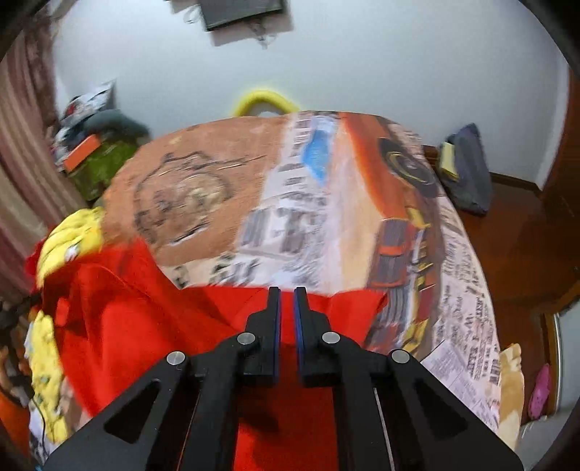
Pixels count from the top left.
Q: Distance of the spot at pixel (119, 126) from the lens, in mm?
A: About 981 millimeters from the camera.
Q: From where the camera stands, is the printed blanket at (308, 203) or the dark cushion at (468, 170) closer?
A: The printed blanket, by the look of it.
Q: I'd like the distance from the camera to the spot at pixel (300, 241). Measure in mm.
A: Its depth is about 297 millimeters.
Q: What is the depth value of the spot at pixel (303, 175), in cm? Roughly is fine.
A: 33 centimeters from the camera.
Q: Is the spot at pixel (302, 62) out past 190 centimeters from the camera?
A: No.
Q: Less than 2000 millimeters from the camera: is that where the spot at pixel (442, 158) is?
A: Yes.
